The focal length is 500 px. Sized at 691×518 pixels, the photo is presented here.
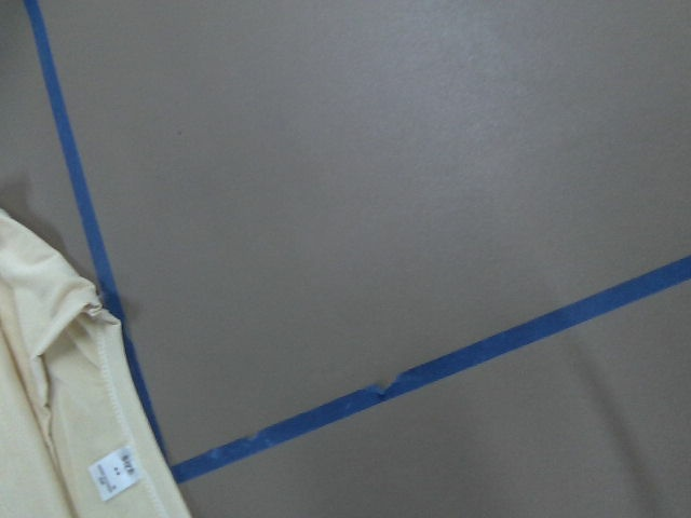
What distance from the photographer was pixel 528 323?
0.243 metres

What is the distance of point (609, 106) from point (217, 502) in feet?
0.942

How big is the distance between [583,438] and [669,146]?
0.147 m

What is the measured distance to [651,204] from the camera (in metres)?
0.241

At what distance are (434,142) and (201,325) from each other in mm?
164

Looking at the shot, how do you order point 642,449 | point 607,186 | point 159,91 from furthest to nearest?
point 159,91 > point 607,186 > point 642,449

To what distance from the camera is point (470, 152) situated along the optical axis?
0.265 metres

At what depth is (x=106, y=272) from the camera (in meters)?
0.302

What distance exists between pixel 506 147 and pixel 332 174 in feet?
0.311

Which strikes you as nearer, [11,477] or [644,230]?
[644,230]

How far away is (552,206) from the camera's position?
0.823 feet

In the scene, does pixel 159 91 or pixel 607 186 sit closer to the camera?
pixel 607 186

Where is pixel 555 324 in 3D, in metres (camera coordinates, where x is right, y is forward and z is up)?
(0.100, 0.240, -0.032)

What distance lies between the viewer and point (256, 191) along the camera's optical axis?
28.9cm

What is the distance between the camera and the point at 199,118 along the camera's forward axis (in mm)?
307

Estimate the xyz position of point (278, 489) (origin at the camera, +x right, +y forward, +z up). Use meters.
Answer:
(-0.035, 0.254, -0.118)

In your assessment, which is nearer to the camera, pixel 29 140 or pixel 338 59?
pixel 338 59

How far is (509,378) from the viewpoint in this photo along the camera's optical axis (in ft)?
0.788

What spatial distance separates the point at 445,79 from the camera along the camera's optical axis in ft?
0.906

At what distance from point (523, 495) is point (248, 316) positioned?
0.162 meters

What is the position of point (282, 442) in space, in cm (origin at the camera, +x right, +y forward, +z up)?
(-3.3, 25.8, -9.6)

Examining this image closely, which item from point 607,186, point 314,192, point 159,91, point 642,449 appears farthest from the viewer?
point 159,91
